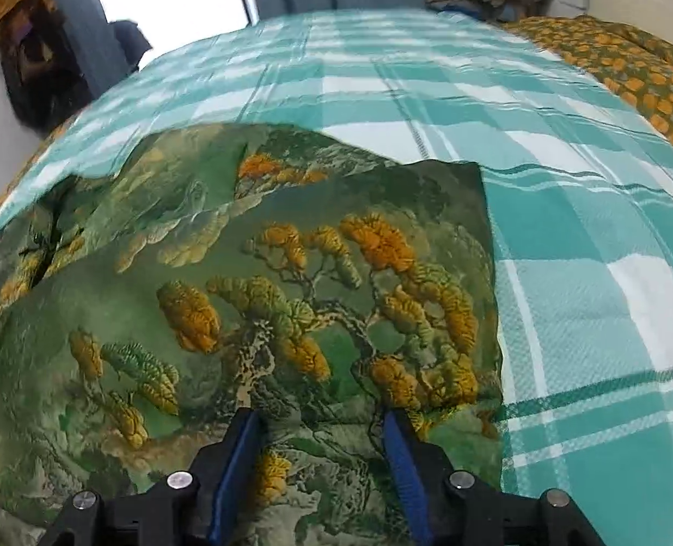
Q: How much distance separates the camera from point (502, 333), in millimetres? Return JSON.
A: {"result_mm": 138}
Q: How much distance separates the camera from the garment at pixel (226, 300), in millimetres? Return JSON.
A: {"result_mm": 119}
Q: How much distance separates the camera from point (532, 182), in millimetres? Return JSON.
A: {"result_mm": 212}
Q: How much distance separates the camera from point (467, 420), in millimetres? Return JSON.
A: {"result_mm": 101}
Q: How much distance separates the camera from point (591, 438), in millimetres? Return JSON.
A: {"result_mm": 96}
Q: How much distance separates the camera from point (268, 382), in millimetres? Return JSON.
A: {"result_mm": 107}
